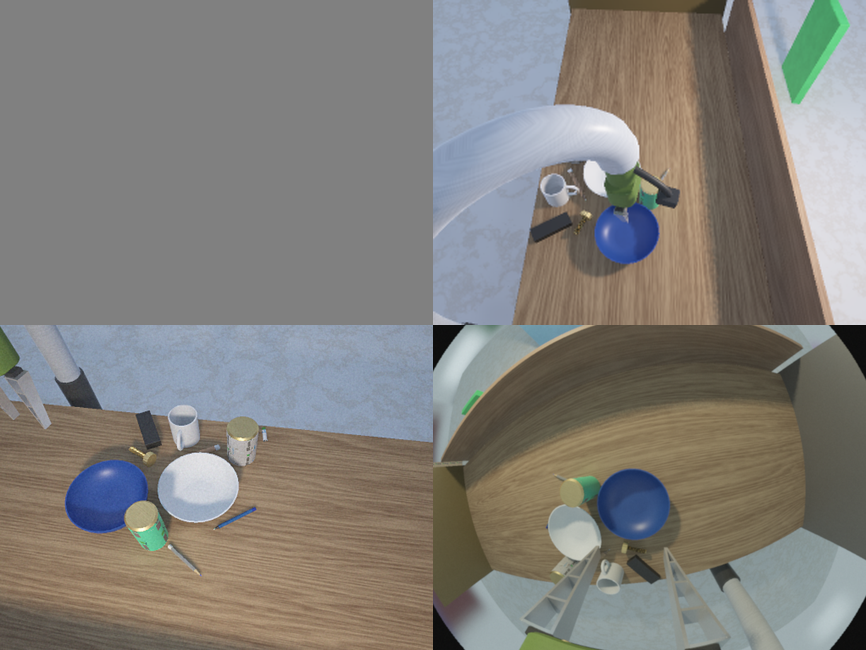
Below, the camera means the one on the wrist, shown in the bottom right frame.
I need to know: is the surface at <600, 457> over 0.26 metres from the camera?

Yes.

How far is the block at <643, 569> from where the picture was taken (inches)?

From where the picture was taken, the block at <643, 569> is about 17.2 inches away.

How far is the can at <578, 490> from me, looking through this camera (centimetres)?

In camera coordinates, the can at <578, 490> has a depth of 30.4 centimetres.

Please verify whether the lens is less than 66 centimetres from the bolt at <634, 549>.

Yes.

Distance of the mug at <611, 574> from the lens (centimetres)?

The mug at <611, 574> has a depth from the camera of 39.7 centimetres.

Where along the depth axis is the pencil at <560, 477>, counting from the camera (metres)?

The distance between the lens and the pencil at <560, 477> is 0.415 metres.

